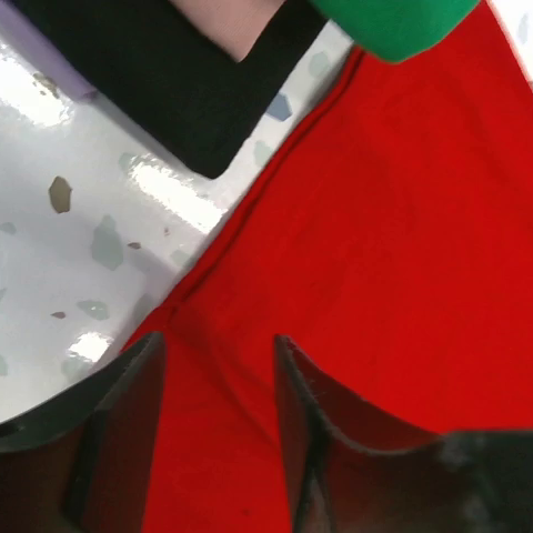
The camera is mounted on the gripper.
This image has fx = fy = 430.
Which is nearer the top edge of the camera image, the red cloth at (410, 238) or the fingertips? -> The red cloth at (410, 238).
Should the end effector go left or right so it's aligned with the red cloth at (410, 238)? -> right
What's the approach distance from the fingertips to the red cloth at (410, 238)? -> Approx. 8.6cm.
